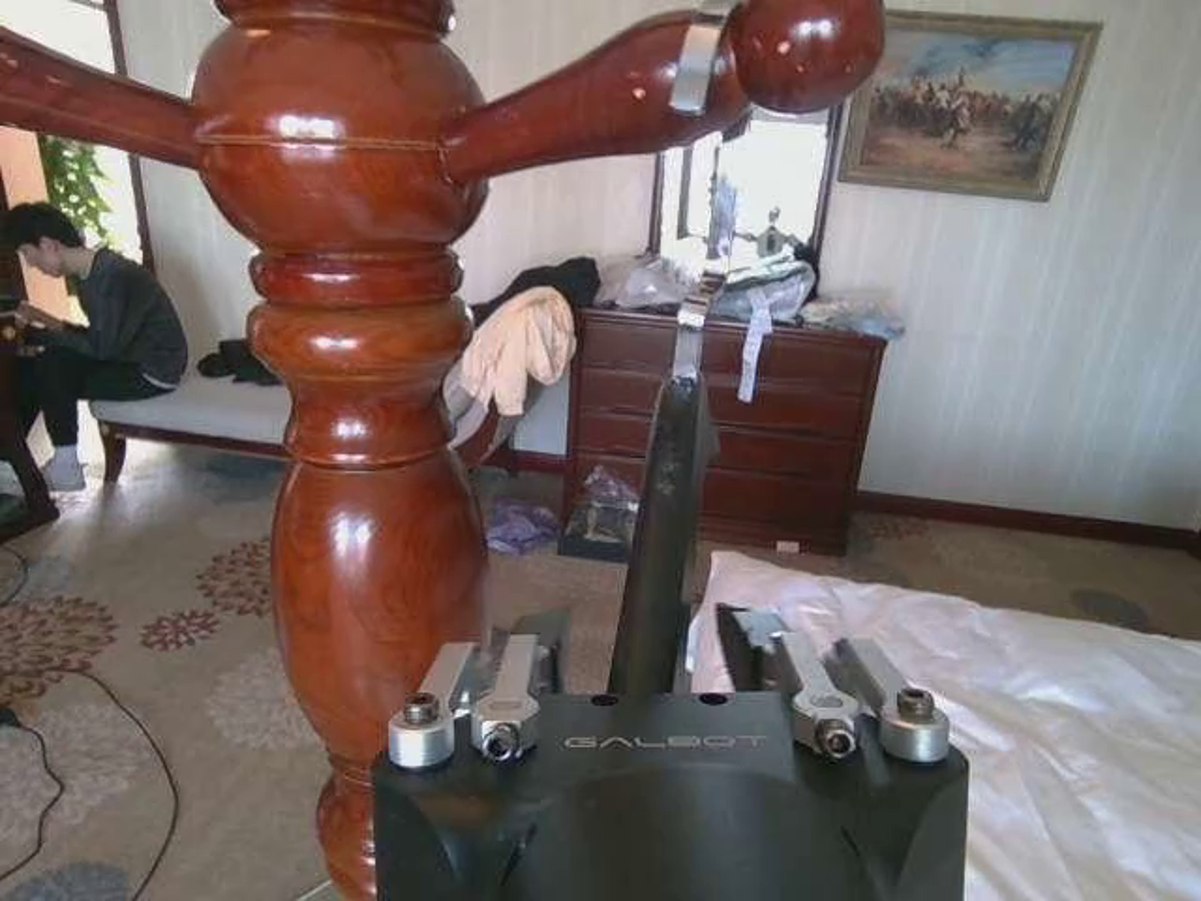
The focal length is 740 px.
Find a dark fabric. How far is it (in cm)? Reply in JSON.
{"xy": [136, 327], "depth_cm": 290.8}
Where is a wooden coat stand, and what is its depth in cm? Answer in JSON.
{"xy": [340, 136], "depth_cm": 20.2}
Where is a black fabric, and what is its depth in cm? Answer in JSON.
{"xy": [577, 280], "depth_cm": 284.6}
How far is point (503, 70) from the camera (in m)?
3.05
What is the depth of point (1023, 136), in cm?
283.9
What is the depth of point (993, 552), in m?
3.13
